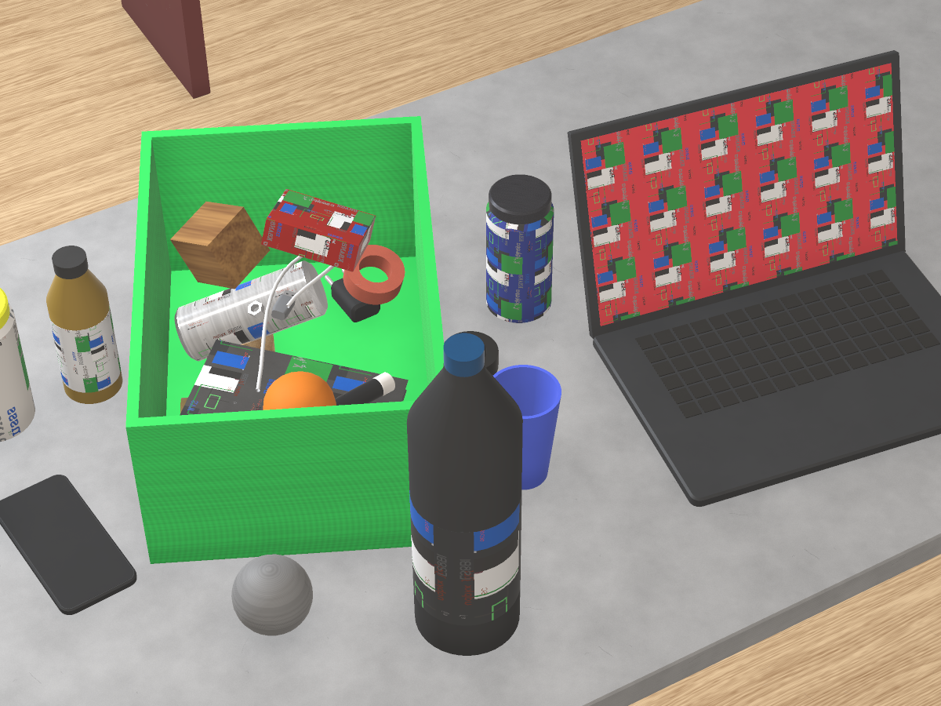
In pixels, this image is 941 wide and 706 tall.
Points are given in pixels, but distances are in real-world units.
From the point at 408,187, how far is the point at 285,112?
4.452 ft

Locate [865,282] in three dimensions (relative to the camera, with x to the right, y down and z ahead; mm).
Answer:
(382, -69, 1992)

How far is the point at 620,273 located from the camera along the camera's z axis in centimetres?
192.5

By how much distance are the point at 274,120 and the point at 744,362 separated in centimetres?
152.4

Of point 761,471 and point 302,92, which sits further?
point 302,92

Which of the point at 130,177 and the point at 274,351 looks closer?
the point at 274,351

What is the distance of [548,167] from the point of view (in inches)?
84.27

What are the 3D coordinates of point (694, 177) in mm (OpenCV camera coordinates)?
(208, -163, 1912)

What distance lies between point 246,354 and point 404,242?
0.776 ft

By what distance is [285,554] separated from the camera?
1769 millimetres

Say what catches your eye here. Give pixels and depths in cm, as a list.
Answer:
- can (234, 314): 187.6 cm

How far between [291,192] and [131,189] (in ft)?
4.388

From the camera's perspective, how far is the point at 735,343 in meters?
1.933

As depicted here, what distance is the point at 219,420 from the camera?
164.9 centimetres

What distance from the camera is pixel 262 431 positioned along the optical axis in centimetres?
166.0

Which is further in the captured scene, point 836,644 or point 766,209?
point 836,644

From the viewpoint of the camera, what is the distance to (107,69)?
3377 mm

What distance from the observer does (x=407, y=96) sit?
3.321m
